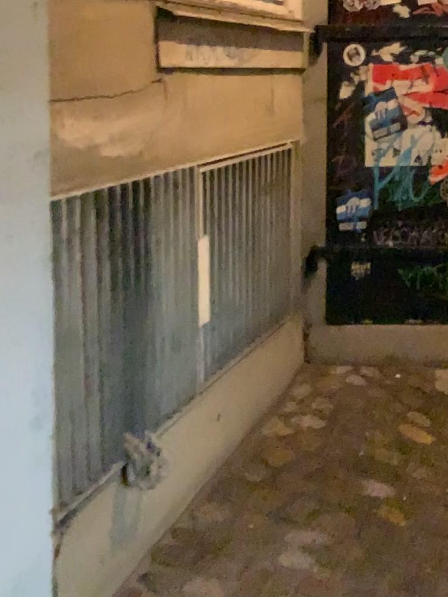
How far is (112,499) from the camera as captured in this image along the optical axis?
2.01 metres

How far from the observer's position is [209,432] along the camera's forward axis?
101 inches

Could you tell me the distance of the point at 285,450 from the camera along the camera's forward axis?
2.74m

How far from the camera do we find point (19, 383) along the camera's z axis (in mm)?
1657

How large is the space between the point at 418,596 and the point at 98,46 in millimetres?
1349

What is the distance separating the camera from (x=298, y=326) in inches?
127

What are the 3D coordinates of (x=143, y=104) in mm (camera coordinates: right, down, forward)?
(-176, -423, 2051)

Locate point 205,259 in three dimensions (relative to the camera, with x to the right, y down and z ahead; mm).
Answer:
(-48, -101, 2472)

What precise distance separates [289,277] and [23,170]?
1652mm

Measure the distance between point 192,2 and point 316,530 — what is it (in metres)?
1.31

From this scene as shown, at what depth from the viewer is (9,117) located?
1536 mm

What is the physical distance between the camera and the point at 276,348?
10.0 ft

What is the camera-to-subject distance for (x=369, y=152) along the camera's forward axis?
3.11 meters

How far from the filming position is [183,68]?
2.24 m

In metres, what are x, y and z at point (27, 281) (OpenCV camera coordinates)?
(-0.33, -0.03, 1.64)
